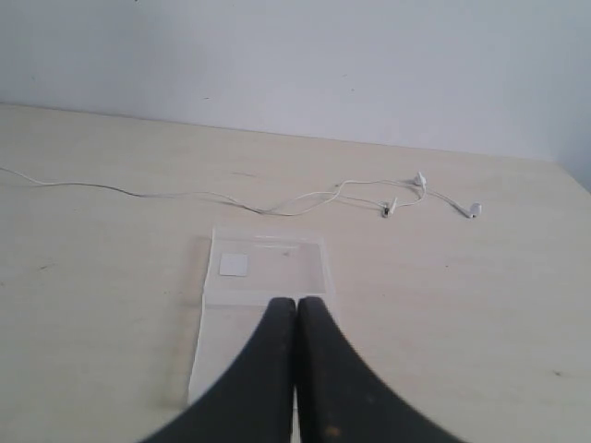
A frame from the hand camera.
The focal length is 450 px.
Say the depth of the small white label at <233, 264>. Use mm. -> I'd say 429 millimetres.
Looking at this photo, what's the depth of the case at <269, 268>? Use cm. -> It's 43.0 centimetres away.
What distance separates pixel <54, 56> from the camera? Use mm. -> Around 628 millimetres.
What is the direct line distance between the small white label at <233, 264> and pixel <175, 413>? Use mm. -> 152 millimetres
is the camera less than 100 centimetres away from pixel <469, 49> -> yes
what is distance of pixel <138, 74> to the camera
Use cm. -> Maybe 64.2 centimetres.
